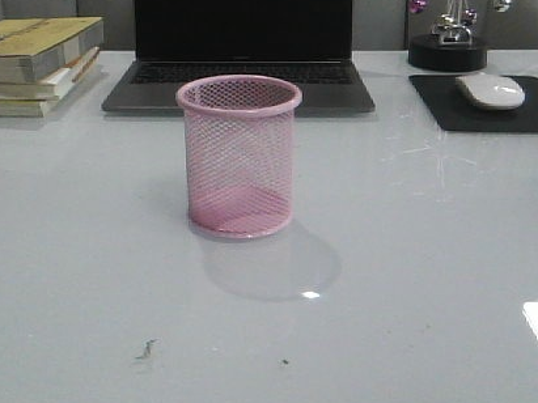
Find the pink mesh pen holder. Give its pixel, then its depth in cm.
(241, 128), 42.9 cm
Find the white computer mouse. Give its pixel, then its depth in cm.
(486, 92), 70.4 cm
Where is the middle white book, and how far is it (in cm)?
(47, 85), 70.9 cm
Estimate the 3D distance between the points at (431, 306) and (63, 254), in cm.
24.9
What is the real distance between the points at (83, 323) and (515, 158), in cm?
42.6
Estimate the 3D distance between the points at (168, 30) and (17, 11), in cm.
48.0
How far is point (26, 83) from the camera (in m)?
0.70
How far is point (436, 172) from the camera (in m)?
0.57
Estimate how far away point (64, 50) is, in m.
0.76
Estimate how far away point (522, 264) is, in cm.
43.5
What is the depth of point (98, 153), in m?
0.62
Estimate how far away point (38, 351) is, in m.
0.36
